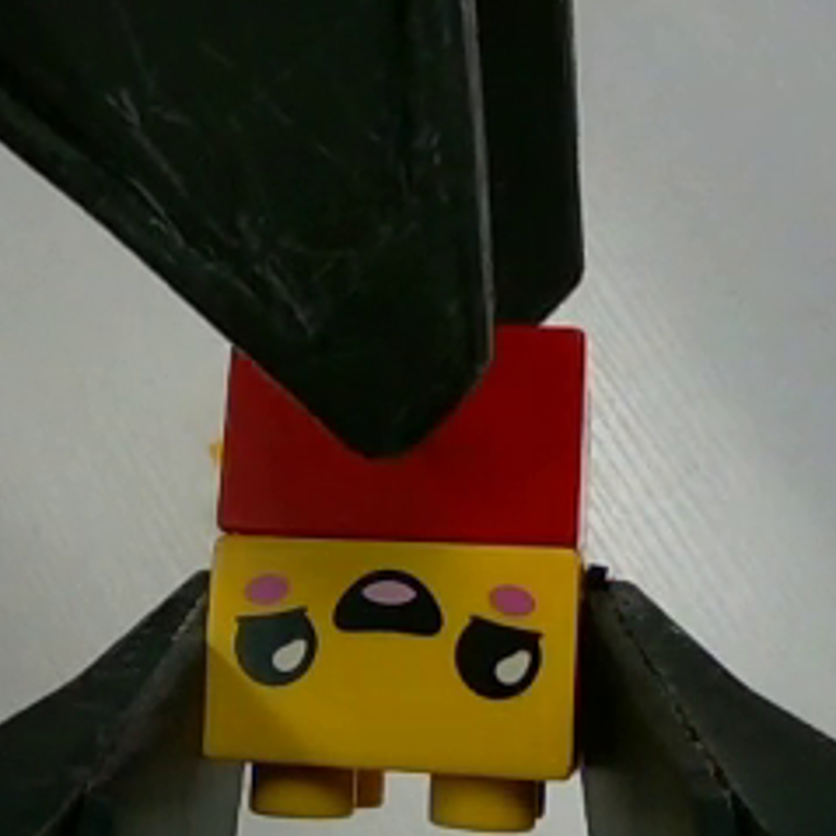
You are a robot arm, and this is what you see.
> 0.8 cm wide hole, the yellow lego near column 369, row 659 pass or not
Nope
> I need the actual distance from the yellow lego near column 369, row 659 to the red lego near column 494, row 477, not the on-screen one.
~1.9 cm
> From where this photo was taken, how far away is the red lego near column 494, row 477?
~11.8 cm
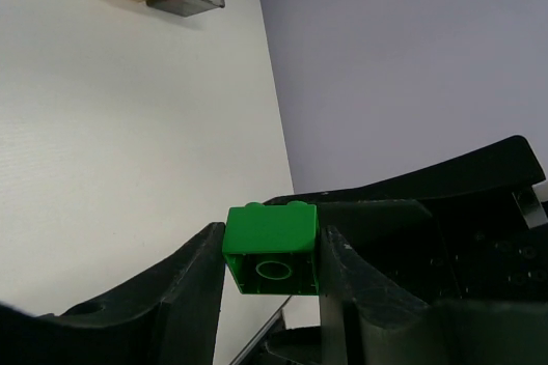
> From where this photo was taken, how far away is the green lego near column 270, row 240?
~13.3 cm
